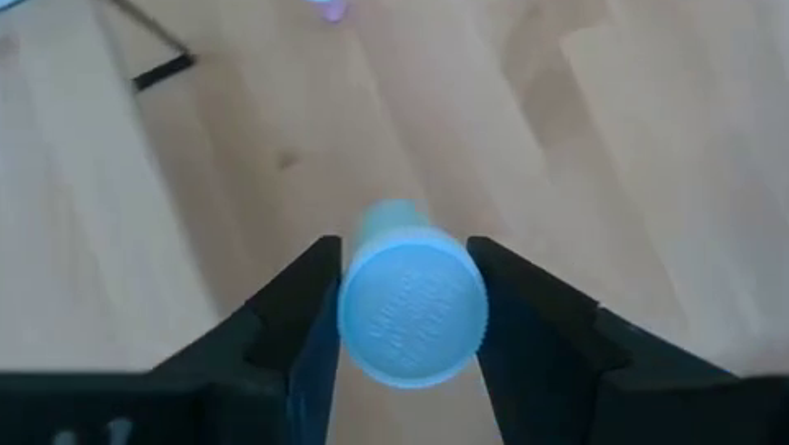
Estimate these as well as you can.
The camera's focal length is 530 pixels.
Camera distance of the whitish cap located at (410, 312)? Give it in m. 0.084 m
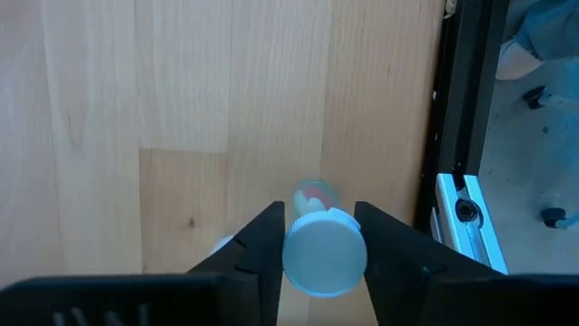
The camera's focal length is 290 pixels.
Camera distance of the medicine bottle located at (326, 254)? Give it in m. 0.086 m
